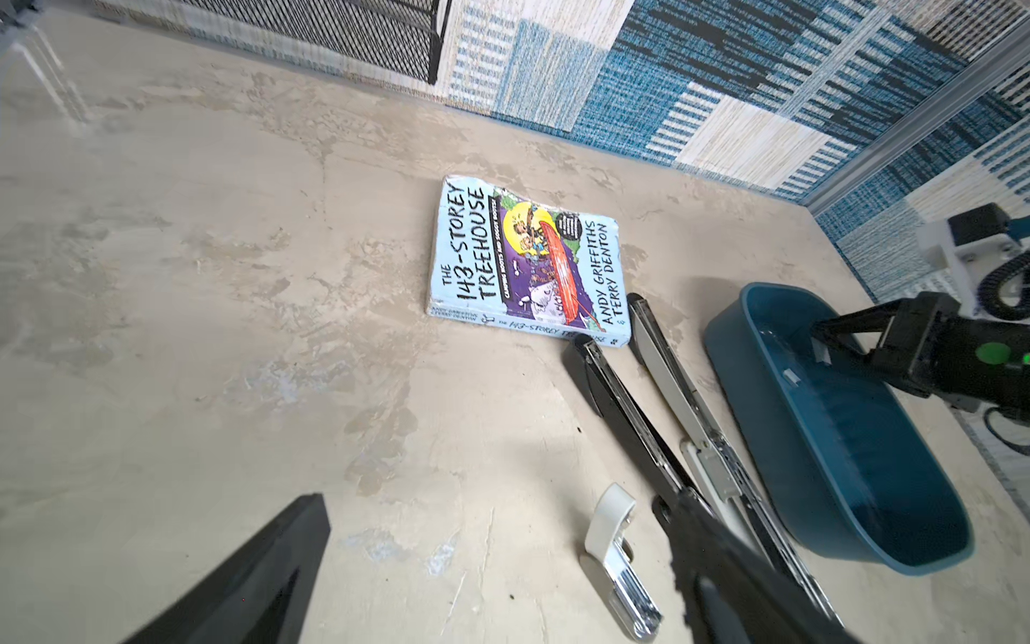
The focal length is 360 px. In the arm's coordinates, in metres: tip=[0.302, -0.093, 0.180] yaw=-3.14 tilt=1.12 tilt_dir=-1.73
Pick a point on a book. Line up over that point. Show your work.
Book: pixel (527, 266)
Where the gripper would land: (404, 559)
Error right in the picture ≈ 0.079 m
Error up in the picture ≈ 0.217 m
Picture right, in the arm's axes = (cos(yaw), sin(yaw)) = (cos(-3.14), sin(-3.14)) = (-1.000, -0.002)
Picture up, in the arm's axes = (-sin(yaw), cos(yaw)) = (0.002, -1.000)
Move = error right × picture right + error up × picture up = 0.079 × (-1.000, -0.002) + 0.217 × (0.002, -1.000) = (-0.079, -0.217) m
Target = tip + move = (0.302, -0.093) + (-0.079, -0.217) = (0.223, -0.310) m
Distance to move = √((-0.079)² + (-0.217)²) = 0.231 m
Lined up before moving (within 0.02 m)? 0.231 ≥ 0.02, so no
